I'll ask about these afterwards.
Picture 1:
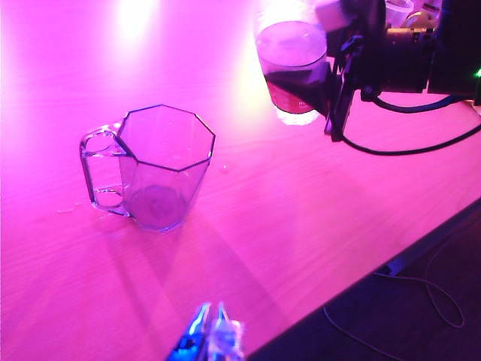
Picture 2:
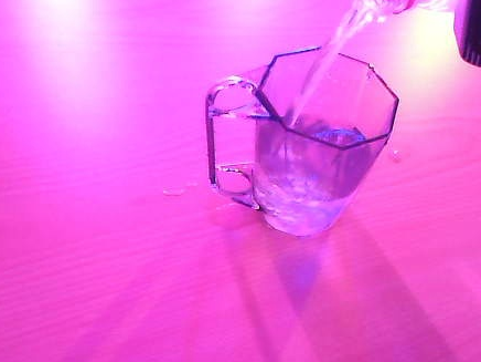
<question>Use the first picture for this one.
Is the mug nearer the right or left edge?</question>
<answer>left</answer>
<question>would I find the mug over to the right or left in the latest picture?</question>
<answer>right</answer>
